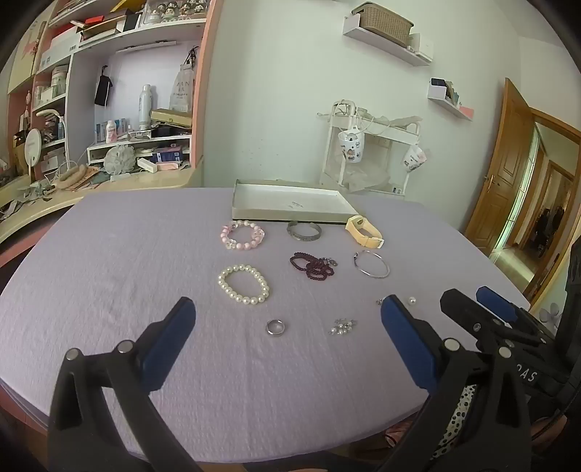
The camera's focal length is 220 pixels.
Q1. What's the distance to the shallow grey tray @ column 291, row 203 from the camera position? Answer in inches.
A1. 21.4 in.

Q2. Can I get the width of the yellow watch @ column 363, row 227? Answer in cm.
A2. 8.5 cm.

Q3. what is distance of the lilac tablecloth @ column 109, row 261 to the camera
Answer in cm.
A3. 27.2 cm.

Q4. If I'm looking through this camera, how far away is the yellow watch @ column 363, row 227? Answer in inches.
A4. 18.3 in.

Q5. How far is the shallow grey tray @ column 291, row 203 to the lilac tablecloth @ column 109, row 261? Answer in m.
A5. 0.418 m.

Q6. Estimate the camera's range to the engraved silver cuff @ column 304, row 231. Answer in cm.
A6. 44.1 cm.

